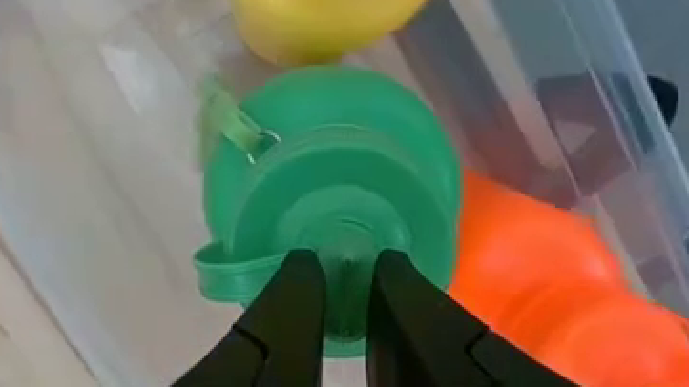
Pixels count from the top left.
**how much behind the green bottle at (333, 199) is the spot at (667, 48)
Round it. Spell it out.**
forty-eight inches

**Would you say the spot at (552, 100) is behind the spot at (254, 363), depth-wise, from the camera's view?**
yes

**The spot at (266, 117) is how far from the camera? Round it. Spell it out.**
six inches

**depth of the spot at (348, 262)
Round it. Spell it out.**
five inches

